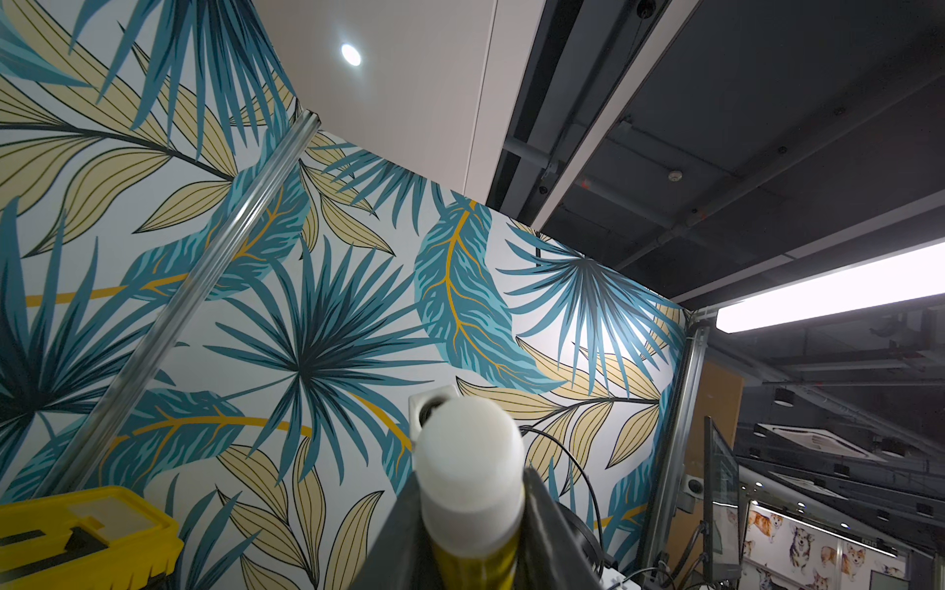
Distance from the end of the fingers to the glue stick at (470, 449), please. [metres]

0.038 metres.

